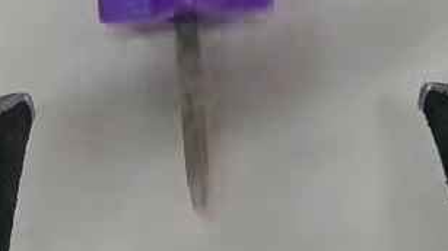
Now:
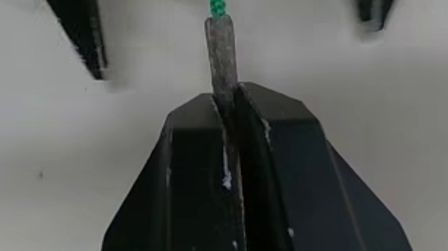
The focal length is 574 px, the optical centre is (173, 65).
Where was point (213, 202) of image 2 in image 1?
on the gripper
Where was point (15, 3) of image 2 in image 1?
out of view
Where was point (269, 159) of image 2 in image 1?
on the gripper
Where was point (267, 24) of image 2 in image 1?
out of view
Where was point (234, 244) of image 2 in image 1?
on the gripper
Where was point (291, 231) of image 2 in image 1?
on the gripper
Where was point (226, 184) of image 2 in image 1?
on the gripper
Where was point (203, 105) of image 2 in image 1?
on the gripper
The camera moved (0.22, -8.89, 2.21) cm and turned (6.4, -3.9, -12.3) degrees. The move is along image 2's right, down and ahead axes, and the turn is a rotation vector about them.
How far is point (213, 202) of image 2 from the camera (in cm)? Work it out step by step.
In image 1: it moves with the camera, so can't triangulate
Estimated depth ≈ 6.6 cm
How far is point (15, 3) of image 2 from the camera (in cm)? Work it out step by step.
In image 1: out of view, so can't triangulate
Estimated depth ≈ 12.5 cm
